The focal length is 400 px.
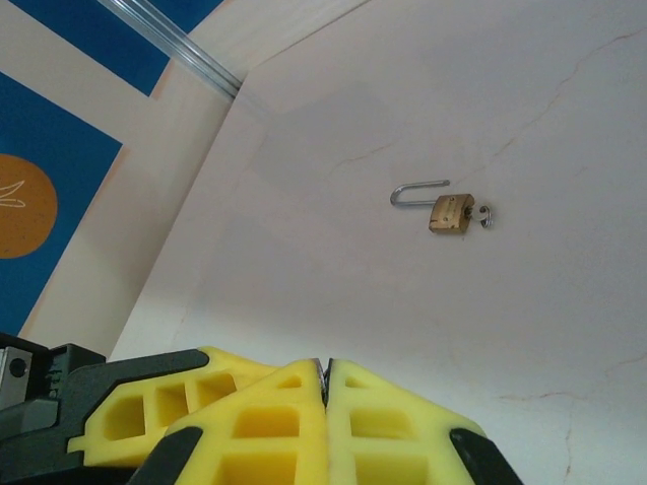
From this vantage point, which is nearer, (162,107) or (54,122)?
(54,122)

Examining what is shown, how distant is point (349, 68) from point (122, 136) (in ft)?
1.468

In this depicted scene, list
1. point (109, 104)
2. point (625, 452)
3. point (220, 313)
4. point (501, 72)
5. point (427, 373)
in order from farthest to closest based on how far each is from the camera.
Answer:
point (109, 104)
point (220, 313)
point (501, 72)
point (427, 373)
point (625, 452)

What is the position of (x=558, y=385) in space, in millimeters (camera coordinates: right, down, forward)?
(123, 75, 209)

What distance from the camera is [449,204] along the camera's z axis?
0.296 metres

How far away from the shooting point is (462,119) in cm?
34.4

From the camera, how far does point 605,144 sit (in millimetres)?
248

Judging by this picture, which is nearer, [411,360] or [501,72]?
[411,360]

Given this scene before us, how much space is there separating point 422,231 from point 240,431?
27.0 centimetres

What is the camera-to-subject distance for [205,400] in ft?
0.366

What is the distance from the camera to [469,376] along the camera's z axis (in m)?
0.242

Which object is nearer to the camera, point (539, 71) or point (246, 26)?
point (539, 71)

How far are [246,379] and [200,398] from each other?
13mm

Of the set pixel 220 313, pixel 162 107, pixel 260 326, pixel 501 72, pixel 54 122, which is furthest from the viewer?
pixel 162 107

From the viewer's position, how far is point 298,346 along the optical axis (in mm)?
358

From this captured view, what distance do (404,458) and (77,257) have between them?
743mm

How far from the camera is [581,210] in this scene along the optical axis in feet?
0.789

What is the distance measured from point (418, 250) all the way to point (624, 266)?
0.434 ft

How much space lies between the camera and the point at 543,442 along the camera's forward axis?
0.661 feet

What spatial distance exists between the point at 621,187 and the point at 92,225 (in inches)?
28.74

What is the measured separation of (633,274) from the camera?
20.8cm

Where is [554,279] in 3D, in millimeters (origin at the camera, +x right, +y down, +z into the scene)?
(136, 22, 234)

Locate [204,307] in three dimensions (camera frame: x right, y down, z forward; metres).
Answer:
(-0.152, 0.084, 0.507)
